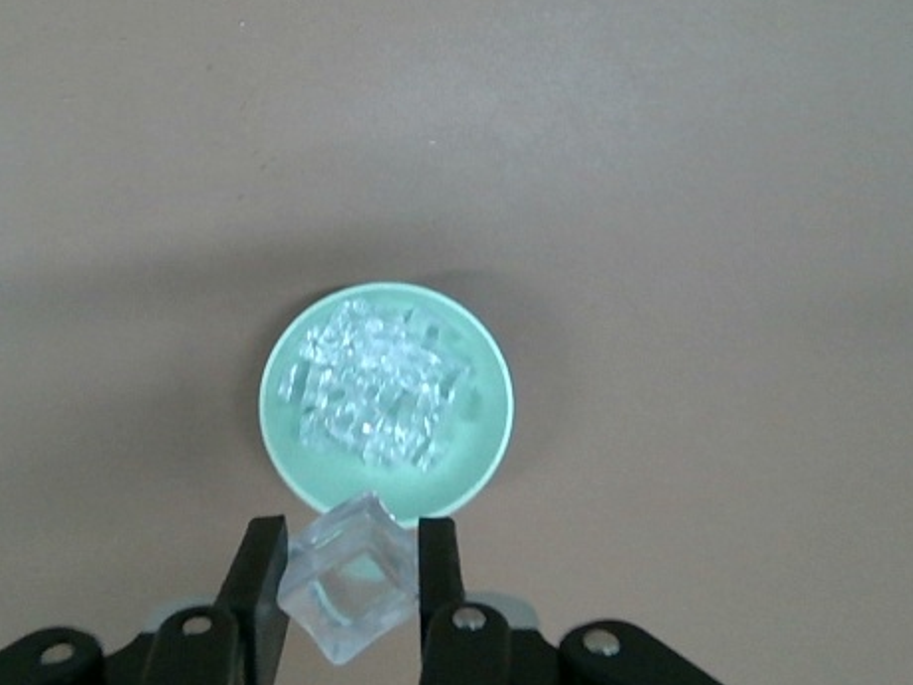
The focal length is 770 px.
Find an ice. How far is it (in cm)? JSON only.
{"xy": [350, 578], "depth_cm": 16.6}
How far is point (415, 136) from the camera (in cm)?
44.0
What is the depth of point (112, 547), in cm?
47.0
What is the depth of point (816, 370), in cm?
46.1
